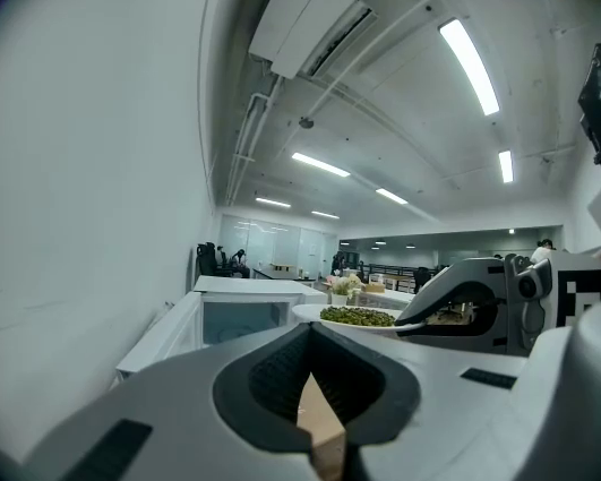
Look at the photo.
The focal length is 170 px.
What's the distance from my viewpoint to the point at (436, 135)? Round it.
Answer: 214 centimeters
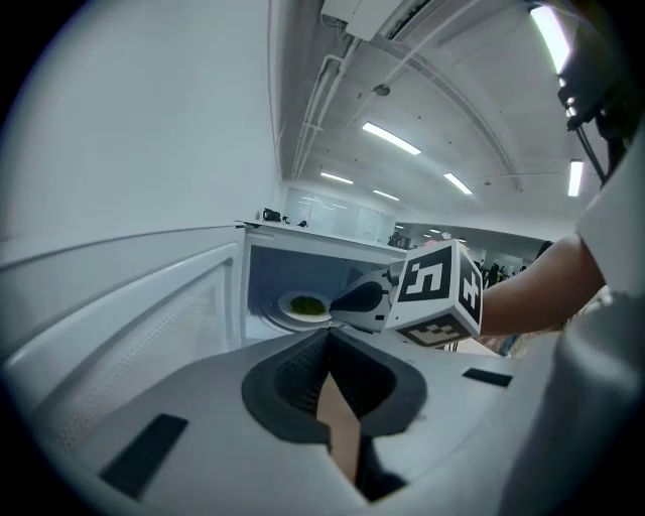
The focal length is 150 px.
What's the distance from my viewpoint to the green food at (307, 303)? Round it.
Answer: 40 centimeters
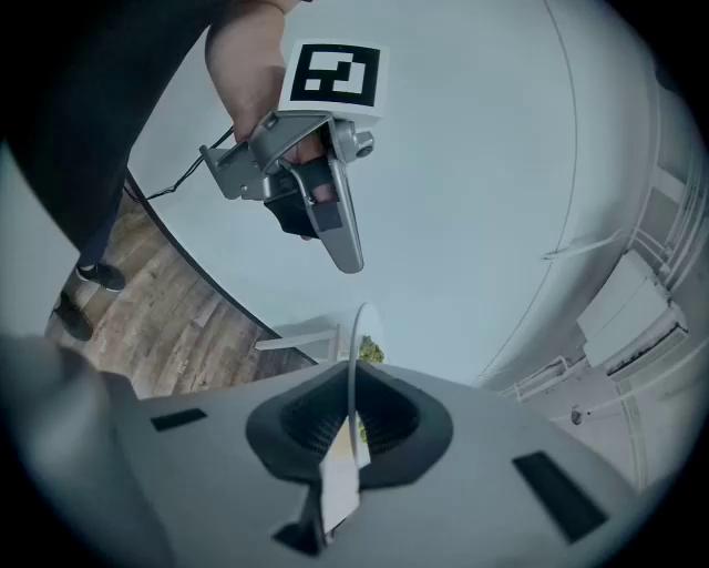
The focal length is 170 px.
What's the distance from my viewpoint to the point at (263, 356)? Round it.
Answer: 116 centimeters
